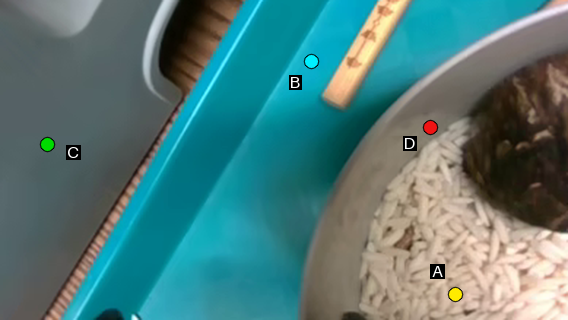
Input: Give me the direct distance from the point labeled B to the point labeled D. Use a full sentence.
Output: The estimated distance from the point labeled D to the point labeled B is 1.7 inches.
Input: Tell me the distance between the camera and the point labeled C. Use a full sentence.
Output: The scene depth at the point labeled C is 4.1 inches.
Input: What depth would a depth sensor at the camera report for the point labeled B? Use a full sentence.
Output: The range from the camera to the point labeled B is 5.4 inches.
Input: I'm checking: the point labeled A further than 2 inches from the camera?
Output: yes
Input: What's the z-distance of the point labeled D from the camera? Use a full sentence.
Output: The point labeled D lies at roughly 4.2 inches from the camera.
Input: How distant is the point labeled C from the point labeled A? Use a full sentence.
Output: As the crow flies, the point labeled A to the point labeled C is 3.9 inches.
